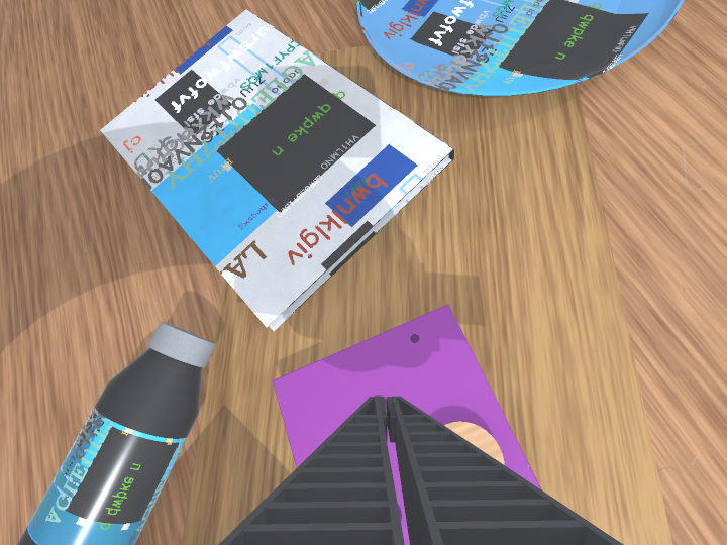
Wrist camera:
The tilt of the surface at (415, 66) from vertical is 69 deg.
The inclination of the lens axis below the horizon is 66 deg.
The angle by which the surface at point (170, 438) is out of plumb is 14 deg.
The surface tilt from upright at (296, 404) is 90 deg.
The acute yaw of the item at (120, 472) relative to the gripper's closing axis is 67 deg.
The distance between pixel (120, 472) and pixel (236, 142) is 20 centimetres.
